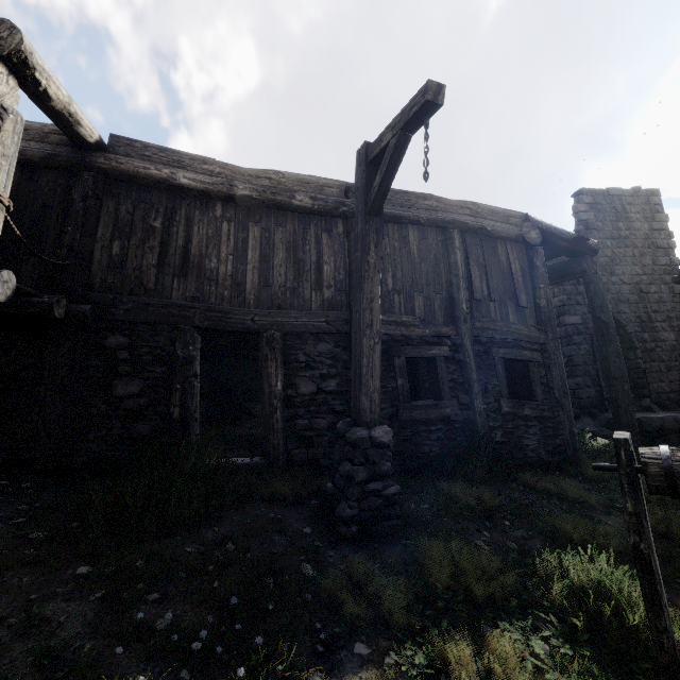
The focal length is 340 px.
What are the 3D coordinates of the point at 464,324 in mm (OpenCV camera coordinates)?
(2695, -333, 7340)

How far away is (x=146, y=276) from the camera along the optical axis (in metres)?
5.68

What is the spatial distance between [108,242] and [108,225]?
302 mm

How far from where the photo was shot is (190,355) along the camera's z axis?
566cm

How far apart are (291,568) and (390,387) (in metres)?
3.91

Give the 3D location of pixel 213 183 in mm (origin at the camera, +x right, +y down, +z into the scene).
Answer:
(-2334, -2881, 6250)

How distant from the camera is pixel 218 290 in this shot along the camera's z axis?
6023 millimetres

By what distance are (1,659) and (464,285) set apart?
312 inches

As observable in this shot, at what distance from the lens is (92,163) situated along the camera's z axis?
5.62 m

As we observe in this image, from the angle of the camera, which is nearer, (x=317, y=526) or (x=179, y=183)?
(x=317, y=526)

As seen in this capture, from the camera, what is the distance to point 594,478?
6828mm

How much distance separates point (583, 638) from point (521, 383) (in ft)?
19.6

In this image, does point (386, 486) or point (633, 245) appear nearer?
point (386, 486)

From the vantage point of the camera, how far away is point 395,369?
6.72 meters

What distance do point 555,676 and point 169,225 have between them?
23.7 feet

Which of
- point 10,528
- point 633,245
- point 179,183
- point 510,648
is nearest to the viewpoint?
point 510,648

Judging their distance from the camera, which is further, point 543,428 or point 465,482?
point 543,428

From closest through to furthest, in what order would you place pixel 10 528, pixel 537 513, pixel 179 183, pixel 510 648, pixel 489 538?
pixel 510 648
pixel 10 528
pixel 489 538
pixel 537 513
pixel 179 183

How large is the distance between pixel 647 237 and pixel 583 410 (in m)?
8.60

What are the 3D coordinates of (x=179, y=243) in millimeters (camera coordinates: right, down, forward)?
(-2831, -1691, 5980)

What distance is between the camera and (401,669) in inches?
89.8

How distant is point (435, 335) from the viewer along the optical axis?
7.19 metres

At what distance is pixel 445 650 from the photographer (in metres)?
2.35
